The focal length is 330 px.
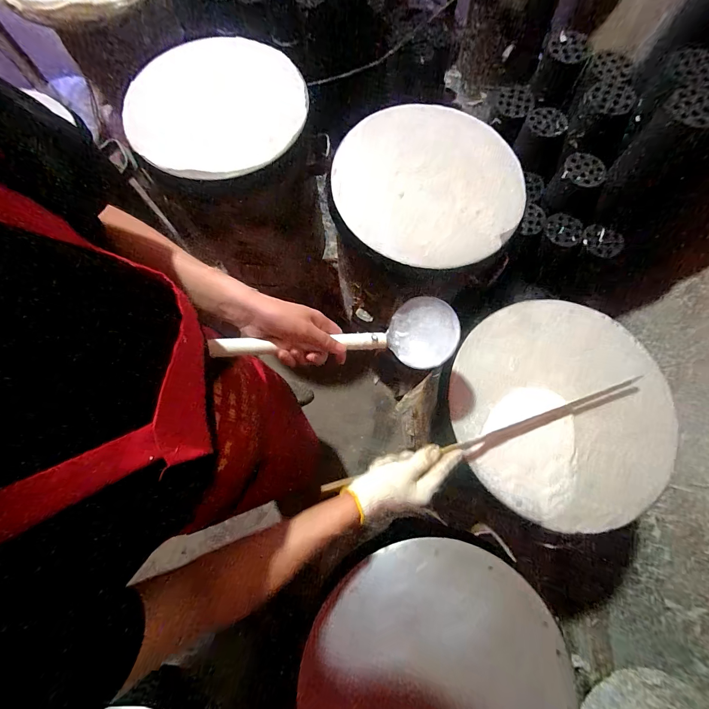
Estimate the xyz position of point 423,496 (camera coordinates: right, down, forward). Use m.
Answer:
(0.091, 0.188, 0.432)

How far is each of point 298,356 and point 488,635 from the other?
18.88 inches

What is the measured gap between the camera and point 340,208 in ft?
2.02

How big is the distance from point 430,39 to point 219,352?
60.09 inches

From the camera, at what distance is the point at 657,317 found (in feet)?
3.20

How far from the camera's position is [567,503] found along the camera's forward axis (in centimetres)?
50.0

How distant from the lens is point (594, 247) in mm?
843

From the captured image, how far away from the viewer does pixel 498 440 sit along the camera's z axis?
1.659 feet

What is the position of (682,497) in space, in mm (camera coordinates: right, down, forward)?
(864, 376, 861)

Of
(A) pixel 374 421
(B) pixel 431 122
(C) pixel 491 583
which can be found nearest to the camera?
(C) pixel 491 583

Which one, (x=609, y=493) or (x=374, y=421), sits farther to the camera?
(x=374, y=421)

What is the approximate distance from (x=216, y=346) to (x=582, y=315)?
60.4 centimetres

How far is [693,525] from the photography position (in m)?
0.83

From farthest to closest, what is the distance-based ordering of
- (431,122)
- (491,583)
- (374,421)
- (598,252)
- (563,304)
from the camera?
1. (374,421)
2. (598,252)
3. (431,122)
4. (563,304)
5. (491,583)

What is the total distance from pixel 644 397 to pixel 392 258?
1.608 feet

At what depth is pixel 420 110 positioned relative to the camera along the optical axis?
698mm

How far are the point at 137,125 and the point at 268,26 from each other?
76.4cm

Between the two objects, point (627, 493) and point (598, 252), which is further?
point (598, 252)

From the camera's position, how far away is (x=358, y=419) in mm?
1346

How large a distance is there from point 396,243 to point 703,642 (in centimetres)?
120.5

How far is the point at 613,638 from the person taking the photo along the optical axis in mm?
1017

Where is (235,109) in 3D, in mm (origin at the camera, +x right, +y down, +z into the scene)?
(-273, -563, 751)

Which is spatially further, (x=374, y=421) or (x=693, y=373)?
(x=374, y=421)
